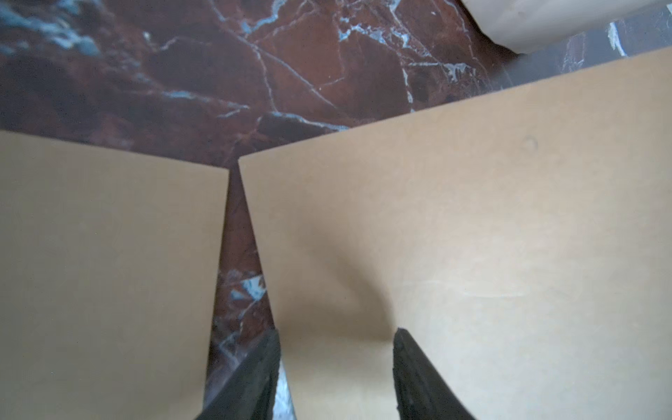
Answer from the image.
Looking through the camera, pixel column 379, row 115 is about 12.8 cm away.
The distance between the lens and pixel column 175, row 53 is 9.2 cm.
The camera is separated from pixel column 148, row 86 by 8.8 cm.
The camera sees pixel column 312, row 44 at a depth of 11.4 cm.
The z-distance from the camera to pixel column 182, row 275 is 9.0 cm.
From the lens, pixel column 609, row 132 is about 8.5 cm away.
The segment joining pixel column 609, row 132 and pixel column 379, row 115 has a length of 8.9 cm.
